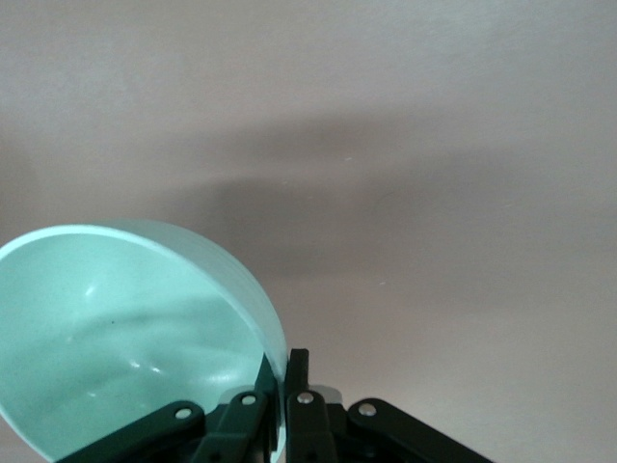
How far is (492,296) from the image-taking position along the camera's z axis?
0.305 meters

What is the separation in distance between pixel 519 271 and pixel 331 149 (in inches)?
6.98

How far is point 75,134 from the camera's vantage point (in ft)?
1.066

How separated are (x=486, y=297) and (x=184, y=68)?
0.993 ft

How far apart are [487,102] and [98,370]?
0.946ft

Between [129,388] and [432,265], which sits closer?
[129,388]

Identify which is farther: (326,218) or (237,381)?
(326,218)

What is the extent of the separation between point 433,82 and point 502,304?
7.30 inches

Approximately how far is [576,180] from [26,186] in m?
0.473

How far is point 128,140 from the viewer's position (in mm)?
317

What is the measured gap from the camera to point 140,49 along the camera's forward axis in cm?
28.6

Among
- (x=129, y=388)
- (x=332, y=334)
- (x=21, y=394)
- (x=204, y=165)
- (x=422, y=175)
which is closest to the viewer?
(x=21, y=394)

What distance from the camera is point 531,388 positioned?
12.88 inches

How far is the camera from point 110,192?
0.340 meters

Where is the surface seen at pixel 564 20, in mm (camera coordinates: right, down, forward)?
(157, -131, 228)

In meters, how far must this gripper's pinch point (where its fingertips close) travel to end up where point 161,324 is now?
0.077

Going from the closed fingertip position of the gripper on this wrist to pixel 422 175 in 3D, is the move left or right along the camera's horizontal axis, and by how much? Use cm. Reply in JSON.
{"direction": "right", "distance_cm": 9.6}

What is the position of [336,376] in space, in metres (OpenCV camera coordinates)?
(0.025, 0.140, 0.363)

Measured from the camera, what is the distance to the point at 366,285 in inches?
12.70

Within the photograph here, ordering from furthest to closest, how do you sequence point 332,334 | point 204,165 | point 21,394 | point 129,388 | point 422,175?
point 332,334 → point 204,165 → point 422,175 → point 129,388 → point 21,394

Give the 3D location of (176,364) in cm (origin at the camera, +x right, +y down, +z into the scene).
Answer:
(-7.2, 7.0, 19.9)

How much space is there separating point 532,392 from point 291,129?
1.014ft

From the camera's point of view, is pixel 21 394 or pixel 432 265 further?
pixel 432 265

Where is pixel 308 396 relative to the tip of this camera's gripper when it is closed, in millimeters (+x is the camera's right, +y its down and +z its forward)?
(10, -8, -47)

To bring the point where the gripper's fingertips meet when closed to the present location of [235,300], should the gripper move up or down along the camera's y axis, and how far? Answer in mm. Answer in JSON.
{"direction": "up", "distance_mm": 36}

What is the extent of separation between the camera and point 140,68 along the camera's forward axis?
292 mm

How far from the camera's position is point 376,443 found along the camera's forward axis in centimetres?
10.0
